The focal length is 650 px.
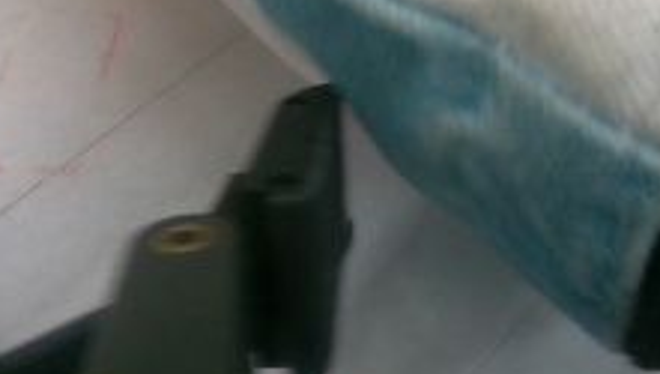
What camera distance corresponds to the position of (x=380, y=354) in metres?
0.125

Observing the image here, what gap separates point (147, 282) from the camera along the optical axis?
0.071 meters

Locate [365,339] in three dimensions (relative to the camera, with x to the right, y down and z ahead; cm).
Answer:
(0.7, 3.0, 12.7)

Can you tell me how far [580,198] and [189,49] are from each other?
10.9 centimetres

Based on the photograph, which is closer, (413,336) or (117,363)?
(117,363)

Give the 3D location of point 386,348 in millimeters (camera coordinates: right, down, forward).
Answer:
(11, 32, 126)

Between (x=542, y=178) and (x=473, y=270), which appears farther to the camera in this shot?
(x=473, y=270)

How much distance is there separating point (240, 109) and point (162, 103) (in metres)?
0.017

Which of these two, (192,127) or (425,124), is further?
(192,127)

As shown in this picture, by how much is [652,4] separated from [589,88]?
0.013m

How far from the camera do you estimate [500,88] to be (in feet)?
0.262

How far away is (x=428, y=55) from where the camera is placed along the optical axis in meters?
0.086

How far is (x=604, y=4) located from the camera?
0.075 m

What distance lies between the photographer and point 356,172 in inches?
5.63

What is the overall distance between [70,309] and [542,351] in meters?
0.093

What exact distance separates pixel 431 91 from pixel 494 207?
18 millimetres

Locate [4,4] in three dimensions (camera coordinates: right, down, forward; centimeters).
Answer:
(-7.7, -4.4, 16.6)

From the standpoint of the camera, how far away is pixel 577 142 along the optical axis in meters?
0.074

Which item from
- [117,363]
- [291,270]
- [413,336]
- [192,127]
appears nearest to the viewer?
[117,363]

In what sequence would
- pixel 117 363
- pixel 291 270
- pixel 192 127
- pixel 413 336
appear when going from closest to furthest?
1. pixel 117 363
2. pixel 291 270
3. pixel 413 336
4. pixel 192 127

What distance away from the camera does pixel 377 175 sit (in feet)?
0.467

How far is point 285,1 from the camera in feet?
0.330
